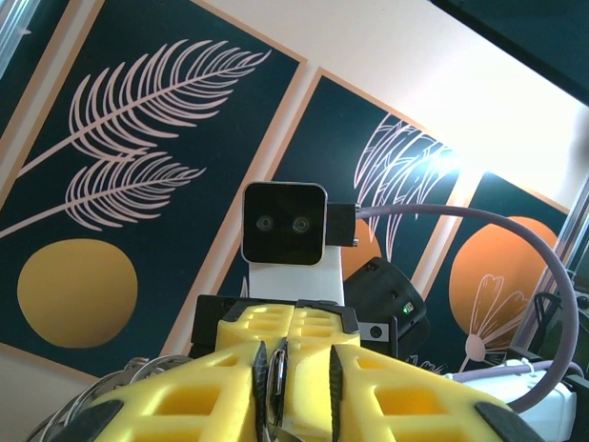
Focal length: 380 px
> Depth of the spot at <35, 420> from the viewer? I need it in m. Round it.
0.59m or so.
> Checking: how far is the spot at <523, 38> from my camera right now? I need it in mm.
I'd estimate 2254mm.
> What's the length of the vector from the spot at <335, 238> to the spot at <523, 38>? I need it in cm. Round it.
Straight line: 270cm.
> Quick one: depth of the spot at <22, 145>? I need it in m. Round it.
Depth: 0.56m.
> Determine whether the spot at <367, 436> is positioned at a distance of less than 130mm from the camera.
yes
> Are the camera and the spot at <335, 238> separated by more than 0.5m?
no
